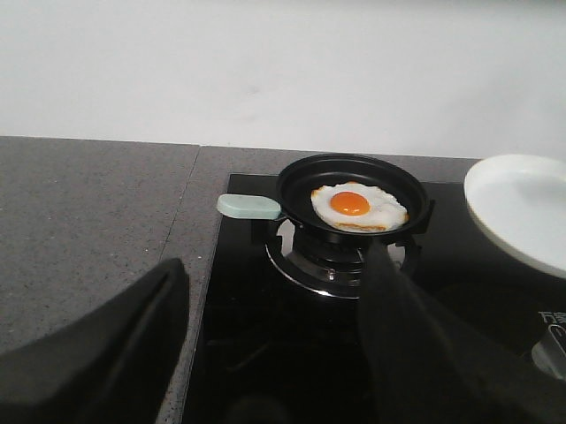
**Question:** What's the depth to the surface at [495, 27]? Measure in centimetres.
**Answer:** That's 64.5 cm.

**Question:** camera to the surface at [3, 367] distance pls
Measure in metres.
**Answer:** It's roughly 0.068 m from the lens.

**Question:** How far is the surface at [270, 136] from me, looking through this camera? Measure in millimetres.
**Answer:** Looks like 743 mm.

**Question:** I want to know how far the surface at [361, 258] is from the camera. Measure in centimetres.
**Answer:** 44.5 cm, roughly.

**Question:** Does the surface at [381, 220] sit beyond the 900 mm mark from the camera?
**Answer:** No.

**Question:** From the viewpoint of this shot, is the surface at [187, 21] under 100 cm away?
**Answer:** Yes.

